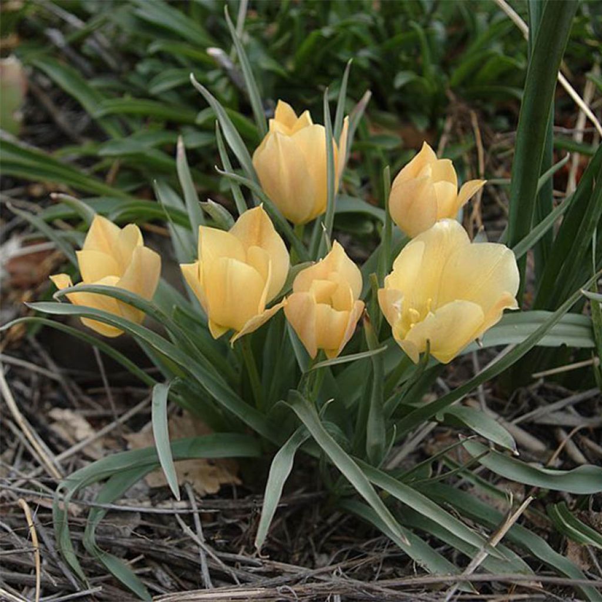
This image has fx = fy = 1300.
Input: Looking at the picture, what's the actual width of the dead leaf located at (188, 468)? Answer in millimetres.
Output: 35 millimetres.
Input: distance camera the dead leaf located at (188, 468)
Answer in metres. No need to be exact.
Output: 0.62 metres.
